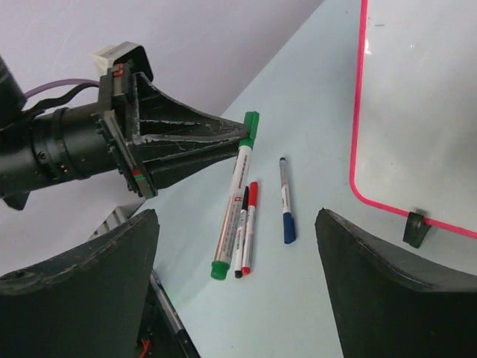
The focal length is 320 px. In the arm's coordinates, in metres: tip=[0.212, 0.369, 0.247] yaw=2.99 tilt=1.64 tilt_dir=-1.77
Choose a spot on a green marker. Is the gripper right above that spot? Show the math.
Green marker: at (220, 264)
Where the gripper would land: (384, 346)
Offset right in the picture: about -0.031 m
Offset up in the picture: about -0.002 m
Picture right, in the arm's axes = (cos(yaw), sin(yaw)) = (cos(2.99), sin(2.99)) = (-0.989, 0.151)
Picture up, in the arm's axes = (-sin(yaw), cos(yaw)) = (-0.151, -0.989)
Move = offset right * picture right + offset up * picture up = -0.031 * (-0.989, 0.151) + (-0.002) * (-0.151, -0.989) = (0.031, -0.003) m
New position = tip + move = (0.212, 0.369) + (0.031, -0.003) = (0.243, 0.366) m
Distance to move = sqrt(0.031^2 + (-0.003)^2) = 0.031 m
Lined up (within 0.02 m)? 0.031 >= 0.02, so no
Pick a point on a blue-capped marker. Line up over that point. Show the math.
Blue-capped marker: at (289, 220)
Where the gripper would land: (384, 346)
Offset right in the picture: about -0.068 m
Offset up in the picture: about 0.158 m
Picture right, in the arm's axes = (cos(yaw), sin(yaw)) = (cos(2.99), sin(2.99)) = (-0.989, 0.151)
Picture up, in the arm's axes = (-sin(yaw), cos(yaw)) = (-0.151, -0.989)
Move = offset right * picture right + offset up * picture up = -0.068 * (-0.989, 0.151) + 0.158 * (-0.151, -0.989) = (0.043, -0.167) m
New position = tip + move = (0.212, 0.369) + (0.043, -0.167) = (0.255, 0.202) m
Distance to move = sqrt(0.043^2 + (-0.167)^2) = 0.172 m
Lined up to begin with (within 0.02 m)? 0.172 >= 0.02, so no
